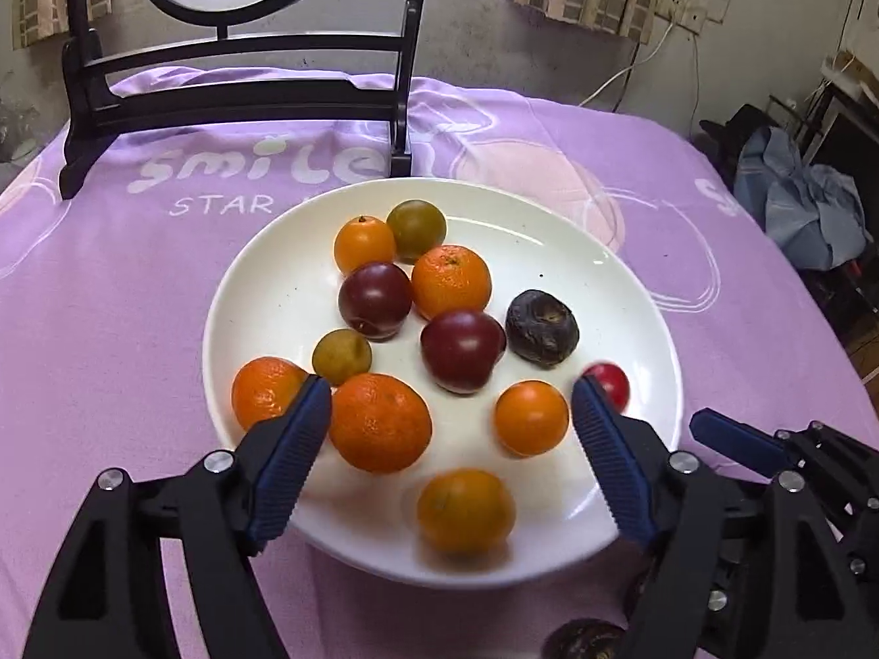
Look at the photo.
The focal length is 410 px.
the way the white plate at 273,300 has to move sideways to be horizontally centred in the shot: right.
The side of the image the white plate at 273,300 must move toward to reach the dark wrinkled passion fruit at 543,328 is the right.
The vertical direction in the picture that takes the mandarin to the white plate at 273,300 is up.
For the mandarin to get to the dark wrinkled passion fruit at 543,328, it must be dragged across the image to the right.
